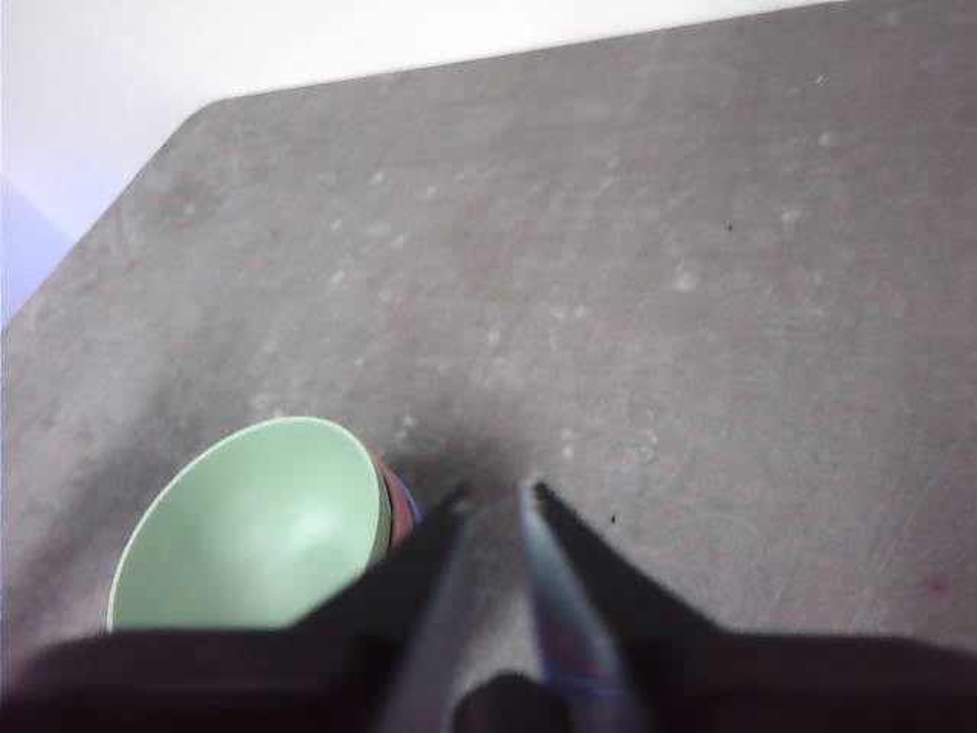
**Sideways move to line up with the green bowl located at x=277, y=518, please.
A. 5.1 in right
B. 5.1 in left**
B. 5.1 in left

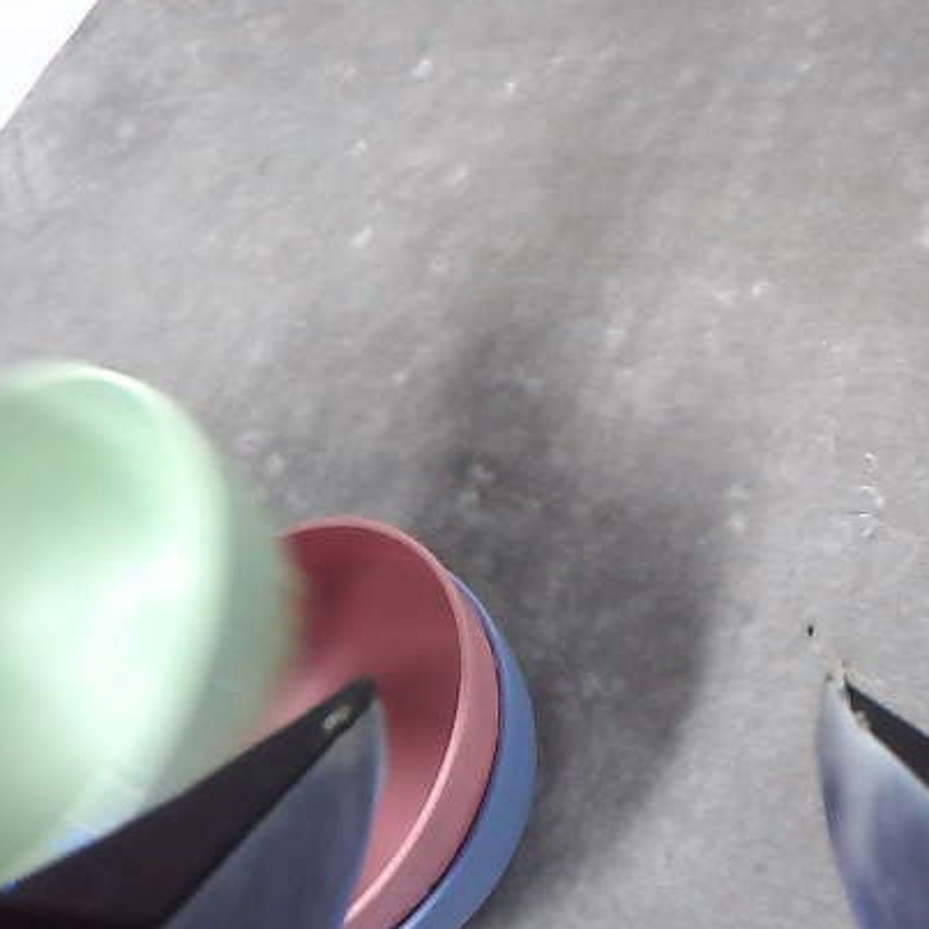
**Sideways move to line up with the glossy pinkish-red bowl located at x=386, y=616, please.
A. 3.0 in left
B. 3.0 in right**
A. 3.0 in left

